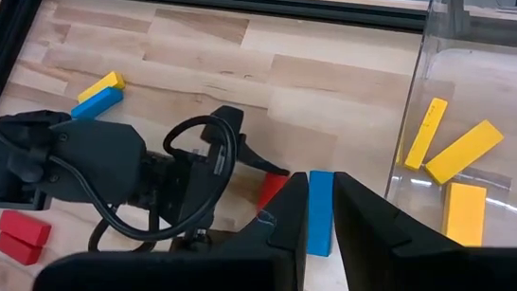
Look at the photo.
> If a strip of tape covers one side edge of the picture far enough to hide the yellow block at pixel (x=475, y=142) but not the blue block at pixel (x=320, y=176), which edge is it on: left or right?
right
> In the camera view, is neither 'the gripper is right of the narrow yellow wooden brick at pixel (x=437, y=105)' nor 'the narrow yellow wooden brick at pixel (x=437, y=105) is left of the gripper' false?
no
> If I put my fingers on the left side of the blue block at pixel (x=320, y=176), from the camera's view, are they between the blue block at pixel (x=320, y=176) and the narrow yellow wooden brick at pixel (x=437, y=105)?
no
